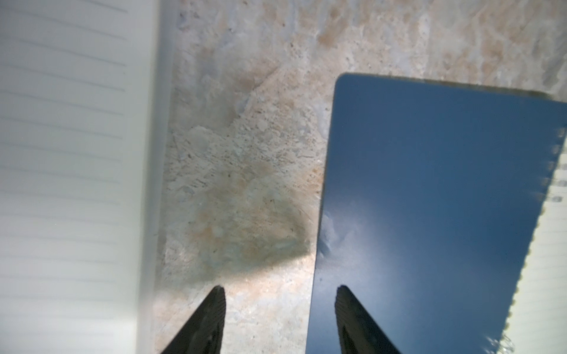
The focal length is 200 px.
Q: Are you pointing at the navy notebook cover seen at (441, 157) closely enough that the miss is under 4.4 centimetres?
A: no
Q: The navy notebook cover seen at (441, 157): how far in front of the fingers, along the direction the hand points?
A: 47 millimetres along the approach axis.
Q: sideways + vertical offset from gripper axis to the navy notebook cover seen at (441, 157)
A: Move 95 millimetres right and 46 millimetres up.
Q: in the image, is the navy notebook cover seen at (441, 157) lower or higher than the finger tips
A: In the image, the navy notebook cover seen at (441, 157) appears higher than the finger tips.
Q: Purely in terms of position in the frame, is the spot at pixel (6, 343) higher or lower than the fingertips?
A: In the frame, the spot at pixel (6, 343) appears lower than the fingertips.
